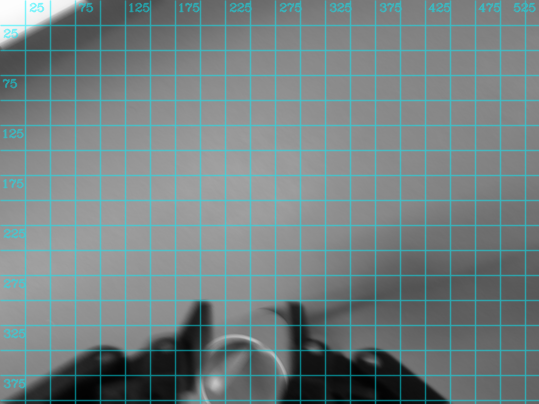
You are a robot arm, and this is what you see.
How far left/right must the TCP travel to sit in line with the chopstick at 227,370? left: 2.8 cm
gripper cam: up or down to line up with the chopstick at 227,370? down
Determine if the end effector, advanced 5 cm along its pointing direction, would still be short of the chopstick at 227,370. yep
